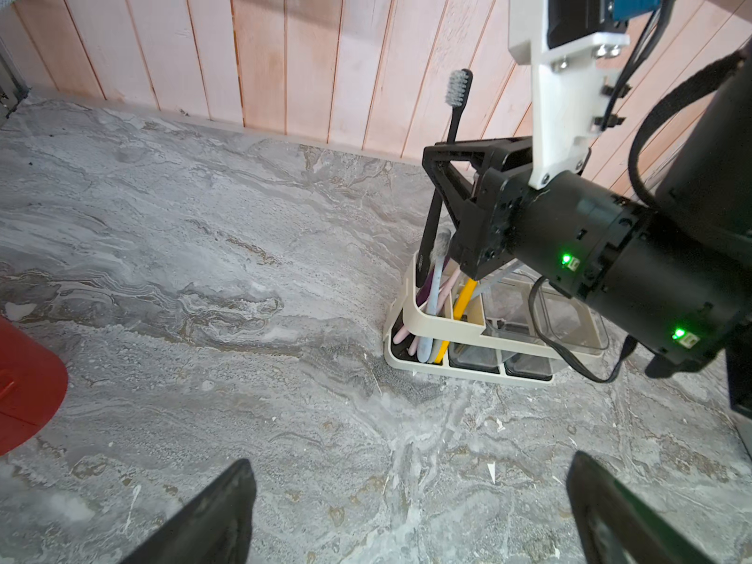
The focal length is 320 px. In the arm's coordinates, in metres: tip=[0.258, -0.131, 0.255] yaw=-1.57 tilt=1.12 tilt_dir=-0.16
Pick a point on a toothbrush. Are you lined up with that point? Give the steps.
Toothbrush: at (457, 89)
Spot straight below the gripper: (330, 510)
Error right in the picture ≈ 0.025 m
Error up in the picture ≈ 0.197 m
Picture right, in the arm's axes = (cos(yaw), sin(yaw)) = (cos(-1.57), sin(-1.57)) = (0.001, -1.000)
Picture up, in the arm's axes = (-sin(yaw), cos(yaw)) = (1.000, 0.001)
Move = error right · picture right + error up · picture up = 0.025 · (0.001, -1.000) + 0.197 · (1.000, 0.001) = (0.197, -0.025) m
Goal = tip + move = (0.258, -0.131) + (0.197, -0.025) = (0.455, -0.156) m
Length of the move = √(0.197² + (-0.025)²) = 0.199 m
Lined up (within 0.02 m)? 0.199 ≥ 0.02, so no
